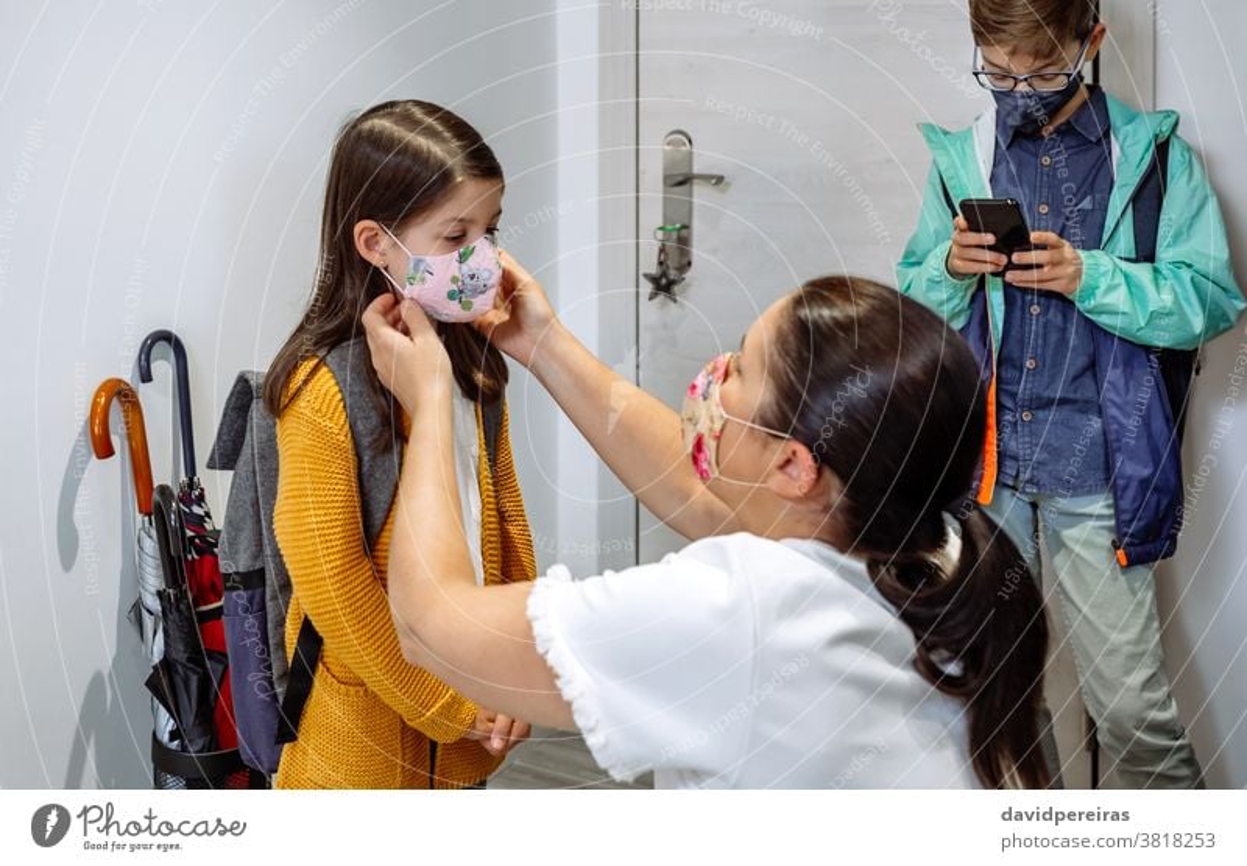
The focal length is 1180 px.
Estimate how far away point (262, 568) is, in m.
1.06
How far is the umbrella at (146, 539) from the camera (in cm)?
122.3
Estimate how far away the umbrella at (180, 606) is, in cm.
122.4
